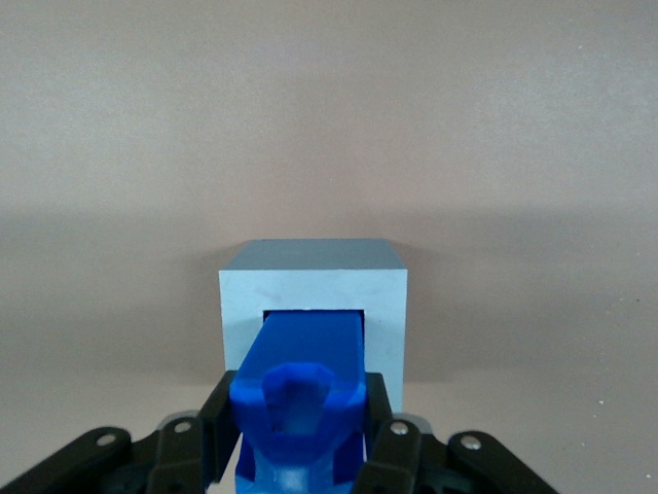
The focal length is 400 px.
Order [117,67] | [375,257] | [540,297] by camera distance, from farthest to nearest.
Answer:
[540,297] → [117,67] → [375,257]

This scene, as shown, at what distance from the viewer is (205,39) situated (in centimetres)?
23.7

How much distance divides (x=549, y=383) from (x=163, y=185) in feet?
1.00

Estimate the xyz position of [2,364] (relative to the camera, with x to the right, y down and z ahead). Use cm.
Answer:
(-23.2, 8.2, 27.5)

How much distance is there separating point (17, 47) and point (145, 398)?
239 mm

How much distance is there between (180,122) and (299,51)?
86mm

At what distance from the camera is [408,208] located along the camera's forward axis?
261 millimetres

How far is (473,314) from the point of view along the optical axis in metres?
0.28

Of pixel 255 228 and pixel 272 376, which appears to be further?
pixel 255 228

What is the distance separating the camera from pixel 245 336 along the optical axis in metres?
0.19

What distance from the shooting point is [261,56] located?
240 mm

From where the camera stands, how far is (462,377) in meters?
0.29

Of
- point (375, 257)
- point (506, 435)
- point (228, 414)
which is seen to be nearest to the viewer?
point (228, 414)

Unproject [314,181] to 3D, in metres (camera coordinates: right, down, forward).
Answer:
(-0.013, -0.042, 0.256)

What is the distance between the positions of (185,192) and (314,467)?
192 millimetres

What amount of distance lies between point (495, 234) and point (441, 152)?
0.07 meters

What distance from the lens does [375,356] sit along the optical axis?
19.8 centimetres

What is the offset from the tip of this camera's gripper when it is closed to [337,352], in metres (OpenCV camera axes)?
(0.011, -0.011, 0.004)

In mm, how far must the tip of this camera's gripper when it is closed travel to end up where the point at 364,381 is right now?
27

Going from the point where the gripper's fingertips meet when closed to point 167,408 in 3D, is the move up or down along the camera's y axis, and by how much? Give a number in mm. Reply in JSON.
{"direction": "down", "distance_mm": 63}

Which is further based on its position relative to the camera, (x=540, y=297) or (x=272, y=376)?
(x=540, y=297)

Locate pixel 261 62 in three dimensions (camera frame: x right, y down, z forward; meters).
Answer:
(-0.044, -0.113, 0.240)

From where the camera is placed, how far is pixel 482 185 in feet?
0.85

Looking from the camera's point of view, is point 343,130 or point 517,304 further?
point 517,304

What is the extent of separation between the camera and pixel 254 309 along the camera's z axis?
0.19 meters

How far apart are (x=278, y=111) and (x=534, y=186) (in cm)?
17.3

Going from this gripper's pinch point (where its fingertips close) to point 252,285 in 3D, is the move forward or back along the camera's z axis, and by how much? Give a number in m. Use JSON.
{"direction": "forward", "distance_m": 0.034}
